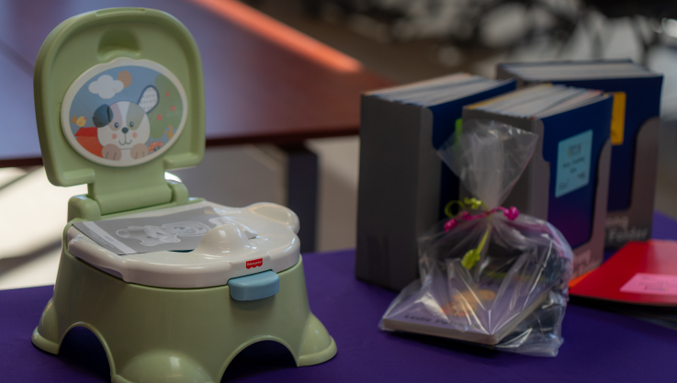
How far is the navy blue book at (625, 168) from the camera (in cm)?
212.6
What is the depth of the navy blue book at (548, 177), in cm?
194.4
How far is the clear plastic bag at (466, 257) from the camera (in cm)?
184.4
